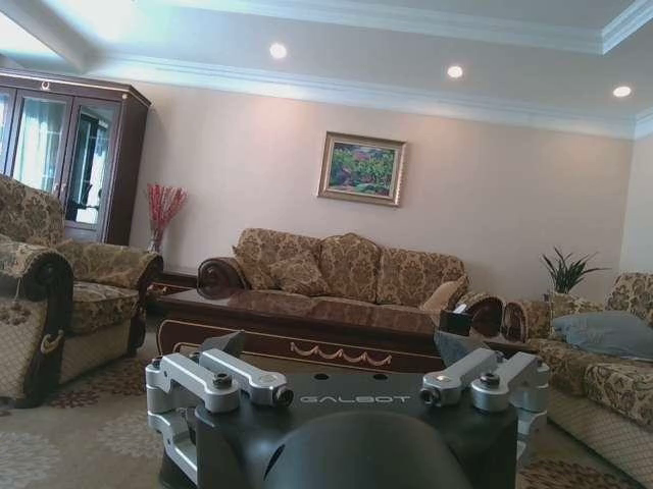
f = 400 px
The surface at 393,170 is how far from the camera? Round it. 3.9 meters
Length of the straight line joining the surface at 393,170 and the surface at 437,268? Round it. 1.0 meters
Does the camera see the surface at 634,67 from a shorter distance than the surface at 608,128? yep
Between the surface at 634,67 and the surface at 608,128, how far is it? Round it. 0.9 meters
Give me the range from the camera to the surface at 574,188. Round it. 3.9 meters
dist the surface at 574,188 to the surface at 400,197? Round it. 1.7 meters
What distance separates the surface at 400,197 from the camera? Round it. 3.9 meters
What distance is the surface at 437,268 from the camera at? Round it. 3.5 meters
